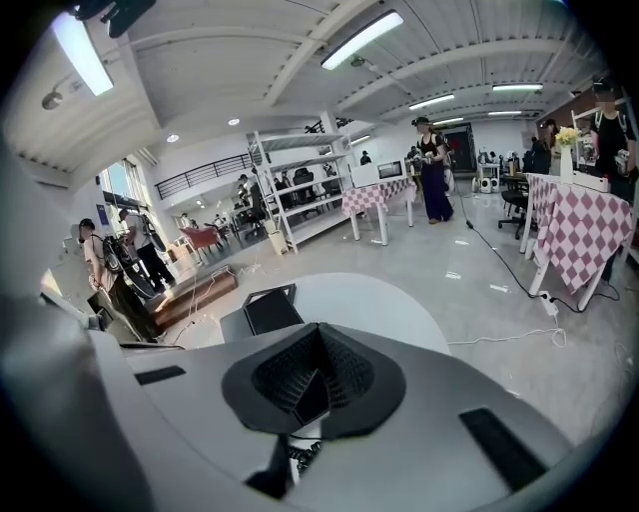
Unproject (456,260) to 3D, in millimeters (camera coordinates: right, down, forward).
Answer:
(1323, 65, 1192)

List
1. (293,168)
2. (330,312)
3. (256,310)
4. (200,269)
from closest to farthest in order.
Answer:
(256,310) < (330,312) < (200,269) < (293,168)

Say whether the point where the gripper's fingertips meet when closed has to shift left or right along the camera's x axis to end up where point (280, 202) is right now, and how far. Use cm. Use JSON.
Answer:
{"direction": "left", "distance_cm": 60.7}

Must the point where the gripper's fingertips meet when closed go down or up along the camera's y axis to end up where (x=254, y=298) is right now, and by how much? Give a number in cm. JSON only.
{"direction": "down", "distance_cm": 7.3}

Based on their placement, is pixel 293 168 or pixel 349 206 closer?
pixel 349 206

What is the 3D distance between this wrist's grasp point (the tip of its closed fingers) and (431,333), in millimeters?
205

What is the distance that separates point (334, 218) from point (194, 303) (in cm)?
275.2

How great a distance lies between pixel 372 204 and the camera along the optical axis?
1649mm

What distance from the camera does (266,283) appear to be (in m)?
1.794

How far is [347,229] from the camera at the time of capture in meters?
2.759

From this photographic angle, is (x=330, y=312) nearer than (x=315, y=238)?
Yes

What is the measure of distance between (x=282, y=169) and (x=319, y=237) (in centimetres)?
138.1

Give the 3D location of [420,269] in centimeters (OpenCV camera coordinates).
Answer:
(93.5, 14.8, 127.7)

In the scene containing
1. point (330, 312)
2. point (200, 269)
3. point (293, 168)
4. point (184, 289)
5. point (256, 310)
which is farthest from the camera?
point (293, 168)

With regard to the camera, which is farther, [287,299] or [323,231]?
[323,231]

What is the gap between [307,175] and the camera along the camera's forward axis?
115.43 inches

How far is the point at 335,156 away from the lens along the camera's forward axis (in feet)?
8.762

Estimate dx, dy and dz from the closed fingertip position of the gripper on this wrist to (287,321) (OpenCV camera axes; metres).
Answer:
(-0.043, 0.044, 0.097)

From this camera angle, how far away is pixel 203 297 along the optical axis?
1.667 metres

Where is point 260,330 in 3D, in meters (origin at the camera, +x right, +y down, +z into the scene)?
(-0.088, 0.110, 0.194)

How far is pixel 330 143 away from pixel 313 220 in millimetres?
1848

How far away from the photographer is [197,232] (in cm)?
271.7

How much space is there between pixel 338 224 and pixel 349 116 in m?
3.043

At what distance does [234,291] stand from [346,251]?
1.593 meters

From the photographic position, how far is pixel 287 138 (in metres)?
2.051

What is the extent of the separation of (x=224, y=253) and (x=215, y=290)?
1162mm

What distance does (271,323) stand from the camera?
20.2 cm
